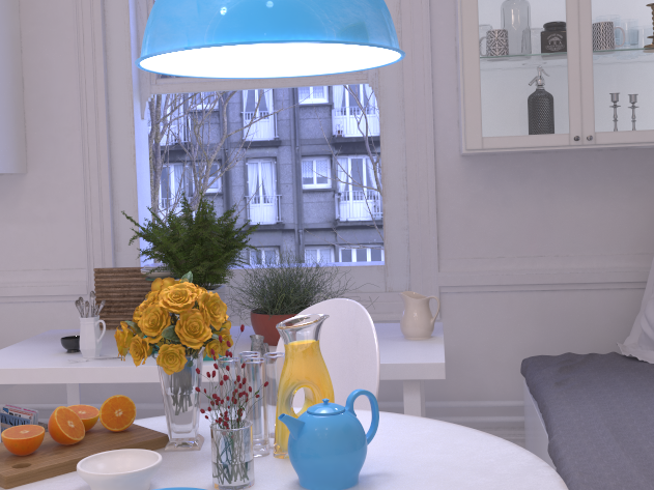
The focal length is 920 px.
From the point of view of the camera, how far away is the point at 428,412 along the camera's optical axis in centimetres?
371

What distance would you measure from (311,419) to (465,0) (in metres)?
2.04

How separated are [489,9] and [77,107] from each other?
1735 mm

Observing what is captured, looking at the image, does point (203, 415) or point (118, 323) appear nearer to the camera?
point (203, 415)

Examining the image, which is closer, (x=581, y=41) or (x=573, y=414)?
(x=573, y=414)

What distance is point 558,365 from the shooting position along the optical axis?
3.17m

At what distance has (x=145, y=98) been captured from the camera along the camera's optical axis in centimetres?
389

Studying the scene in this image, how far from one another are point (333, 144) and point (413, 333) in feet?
13.5

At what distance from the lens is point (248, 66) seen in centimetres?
219

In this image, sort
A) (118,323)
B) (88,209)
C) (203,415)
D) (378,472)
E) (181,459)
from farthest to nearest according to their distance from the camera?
(88,209) > (118,323) > (203,415) > (181,459) > (378,472)

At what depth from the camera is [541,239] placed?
361 centimetres

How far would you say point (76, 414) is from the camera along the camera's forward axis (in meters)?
1.87

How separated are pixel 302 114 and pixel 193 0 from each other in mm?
5352

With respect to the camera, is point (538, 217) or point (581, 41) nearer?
point (581, 41)

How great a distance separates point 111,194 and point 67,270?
37cm

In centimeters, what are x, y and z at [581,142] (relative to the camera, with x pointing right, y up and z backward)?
(88, 36, -318)

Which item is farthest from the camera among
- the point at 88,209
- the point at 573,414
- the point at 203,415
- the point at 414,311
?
the point at 88,209

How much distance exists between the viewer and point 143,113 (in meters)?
3.89

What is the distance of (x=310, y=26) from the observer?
168cm

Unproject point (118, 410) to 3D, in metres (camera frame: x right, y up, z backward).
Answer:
(-0.43, -0.34, -1.92)

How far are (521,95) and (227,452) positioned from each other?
201cm

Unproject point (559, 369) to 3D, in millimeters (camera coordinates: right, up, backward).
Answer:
(781, -417, -3117)

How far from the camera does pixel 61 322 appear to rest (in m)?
3.87
